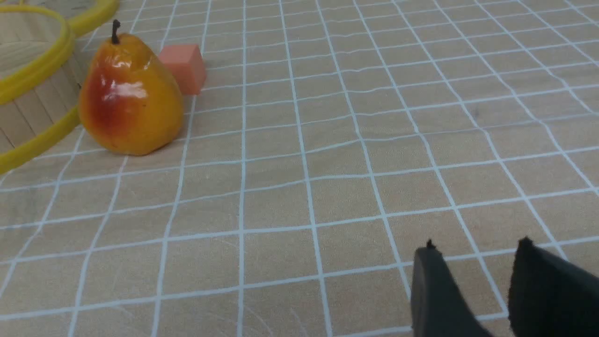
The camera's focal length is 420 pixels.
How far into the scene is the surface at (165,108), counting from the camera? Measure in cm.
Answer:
approximately 34.9 cm
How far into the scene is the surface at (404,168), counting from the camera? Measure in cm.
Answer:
approximately 32.6 cm
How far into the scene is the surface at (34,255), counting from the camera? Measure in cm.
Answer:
approximately 29.3 cm
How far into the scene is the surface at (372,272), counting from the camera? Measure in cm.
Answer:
approximately 26.1 cm
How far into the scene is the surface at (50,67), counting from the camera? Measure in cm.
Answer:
approximately 36.0 cm
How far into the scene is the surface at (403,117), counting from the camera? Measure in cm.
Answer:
approximately 37.8 cm
